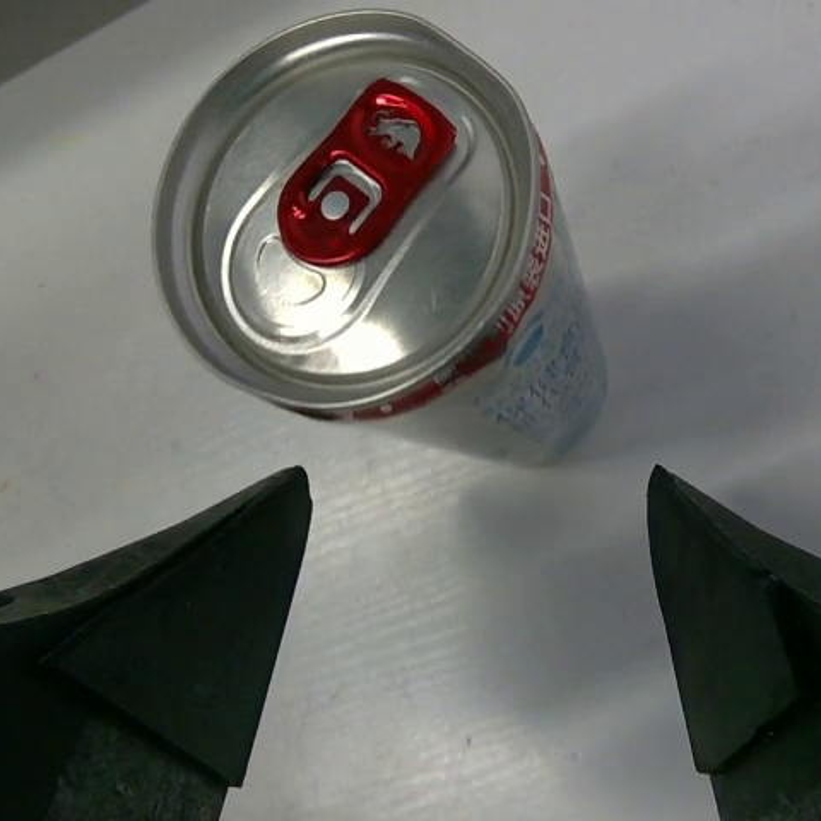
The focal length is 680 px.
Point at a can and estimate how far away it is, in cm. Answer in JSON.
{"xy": [366, 260], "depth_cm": 8.3}
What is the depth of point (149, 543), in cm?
10.1
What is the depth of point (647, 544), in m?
0.198
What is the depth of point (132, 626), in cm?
8.1
